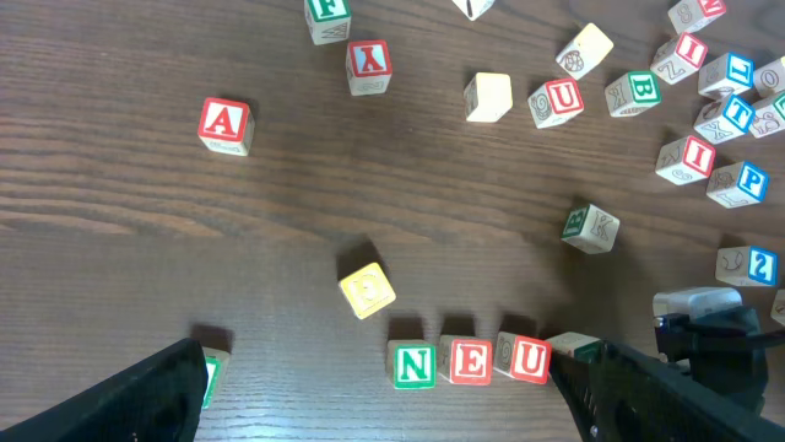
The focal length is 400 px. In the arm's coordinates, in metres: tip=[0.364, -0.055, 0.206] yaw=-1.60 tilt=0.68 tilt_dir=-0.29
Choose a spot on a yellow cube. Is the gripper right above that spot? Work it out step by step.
Yellow cube: pixel (488, 90)
Going straight down, the gripper lands at: (333, 319)
Error right in the picture ≈ 0.113 m
Error up in the picture ≈ 0.182 m
Picture right, in the arm's axes = (cos(yaw), sin(yaw)) = (cos(-1.60), sin(-1.60)) = (-0.029, -1.000)
Picture up, in the arm's axes = (-sin(yaw), cos(yaw)) = (1.000, -0.029)
Move = error right · picture right + error up · picture up = 0.113 · (-0.029, -1.000) + 0.182 · (1.000, -0.029) = (0.179, -0.118) m
Target = tip + move = (0.364, -0.055) + (0.179, -0.118) = (0.543, -0.173) m
Length of the move = √(0.179² + (-0.118)²) = 0.214 m
Lined up (within 0.02 m)? 0.214 ≥ 0.02, so no
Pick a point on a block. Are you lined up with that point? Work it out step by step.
Block: pixel (227, 124)
Going straight down, the gripper lands at: (333, 319)
Error right in the picture ≈ -0.082 m
Error up in the picture ≈ 0.134 m
Picture right, in the arm's axes = (cos(yaw), sin(yaw)) = (cos(-1.60), sin(-1.60)) = (-0.029, -1.000)
Picture up, in the arm's axes = (-sin(yaw), cos(yaw)) = (1.000, -0.029)
Move = error right · picture right + error up · picture up = -0.082 · (-0.029, -1.000) + 0.134 · (1.000, -0.029) = (0.136, 0.078) m
Target = tip + move = (0.364, -0.055) + (0.136, 0.078) = (0.500, 0.023) m
Length of the move = √(0.136² + 0.078²) = 0.157 m
Lined up (within 0.02 m)? 0.157 ≥ 0.02, so no
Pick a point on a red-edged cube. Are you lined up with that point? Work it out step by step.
Red-edged cube: pixel (464, 366)
Going straight down, the gripper lands at: (333, 319)
Error right in the picture ≈ 0.091 m
Error up in the picture ≈ -0.030 m
Picture right, in the arm's axes = (cos(yaw), sin(yaw)) = (cos(-1.60), sin(-1.60)) = (-0.029, -1.000)
Picture up, in the arm's axes = (-sin(yaw), cos(yaw)) = (1.000, -0.029)
Move = error right · picture right + error up · picture up = 0.091 · (-0.029, -1.000) + (-0.030) · (1.000, -0.029) = (-0.033, -0.090) m
Target = tip + move = (0.364, -0.055) + (-0.033, -0.090) = (0.331, -0.145) m
Length of the move = √((-0.033)² + (-0.090)²) = 0.096 m
Lined up (within 0.02 m)? 0.096 ≥ 0.02, so no
